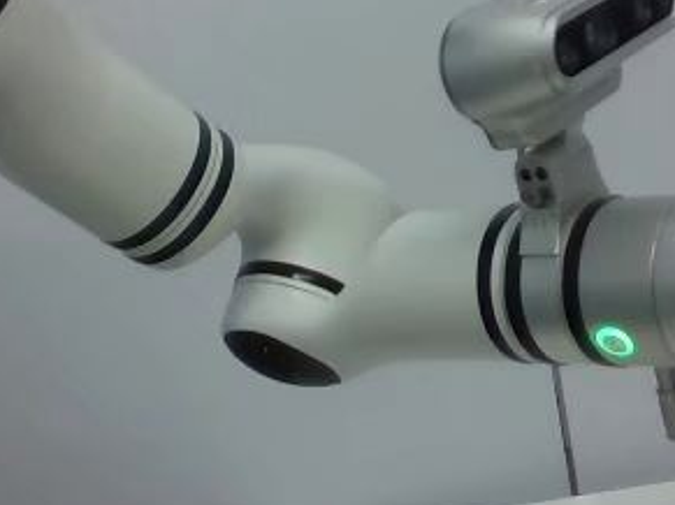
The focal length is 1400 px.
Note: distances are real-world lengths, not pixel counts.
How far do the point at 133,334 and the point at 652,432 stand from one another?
1.032 feet

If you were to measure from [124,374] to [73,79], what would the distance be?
0.38 m

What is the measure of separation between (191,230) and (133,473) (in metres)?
0.35

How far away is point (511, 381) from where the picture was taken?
0.83m

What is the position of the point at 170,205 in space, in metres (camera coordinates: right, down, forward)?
(-0.062, -0.018, 0.522)

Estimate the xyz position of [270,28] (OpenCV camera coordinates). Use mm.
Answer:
(-39, -129, 806)

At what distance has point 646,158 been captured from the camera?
0.81 meters

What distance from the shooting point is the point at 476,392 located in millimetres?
834

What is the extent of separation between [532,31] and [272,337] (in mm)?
177

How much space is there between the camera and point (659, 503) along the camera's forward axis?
782 mm

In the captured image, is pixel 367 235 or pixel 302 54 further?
pixel 302 54

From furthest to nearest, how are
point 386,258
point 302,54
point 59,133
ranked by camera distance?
point 302,54, point 386,258, point 59,133

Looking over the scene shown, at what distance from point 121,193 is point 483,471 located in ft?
1.31

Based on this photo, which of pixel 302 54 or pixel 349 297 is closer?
pixel 349 297

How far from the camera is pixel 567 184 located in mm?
494

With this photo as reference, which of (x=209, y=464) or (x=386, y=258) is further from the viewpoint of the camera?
(x=209, y=464)

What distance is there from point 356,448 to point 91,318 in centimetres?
17.6

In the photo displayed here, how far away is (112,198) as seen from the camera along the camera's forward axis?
51.0 centimetres

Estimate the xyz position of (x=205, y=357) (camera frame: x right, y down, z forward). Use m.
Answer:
(-0.079, 0.063, 0.839)

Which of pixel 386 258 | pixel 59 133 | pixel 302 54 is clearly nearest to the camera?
pixel 59 133

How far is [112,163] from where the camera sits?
502 mm

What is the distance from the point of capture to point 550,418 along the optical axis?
834mm

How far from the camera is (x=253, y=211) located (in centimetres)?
56.4
